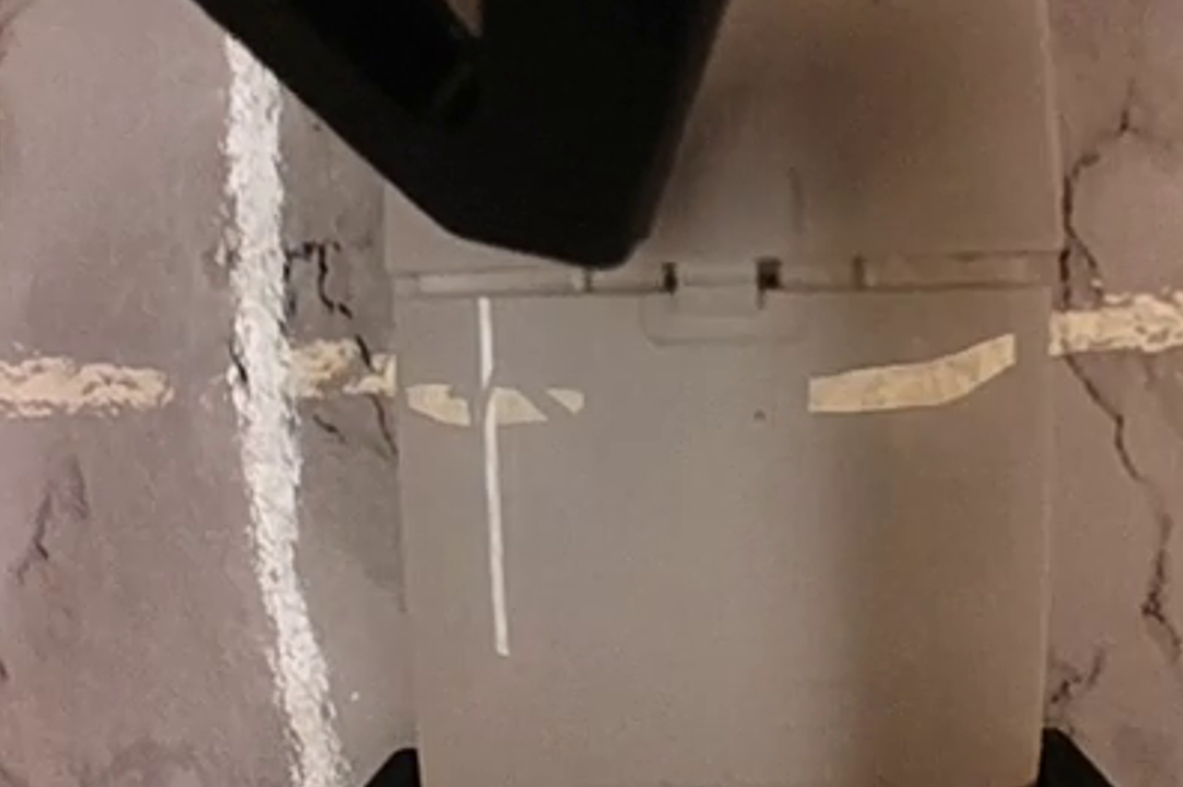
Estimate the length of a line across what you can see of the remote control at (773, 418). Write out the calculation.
Physical size ≈ 5.2 cm
Edges: (400, 418), (1047, 418)
Apparent size = 1047 - 400 = 647 px
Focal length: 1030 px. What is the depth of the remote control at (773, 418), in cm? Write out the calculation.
Distance from the camera = focal length * physical size / apparent size = 1030 * 5.2 / 647 = 8.3 cm
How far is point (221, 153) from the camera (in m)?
0.095
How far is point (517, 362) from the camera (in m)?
0.079
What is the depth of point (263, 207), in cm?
9.5
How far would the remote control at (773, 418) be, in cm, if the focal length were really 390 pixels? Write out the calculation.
Distance from the camera = focal length * physical size / apparent size = 390 * 5.2 / 647 = 3.1 cm
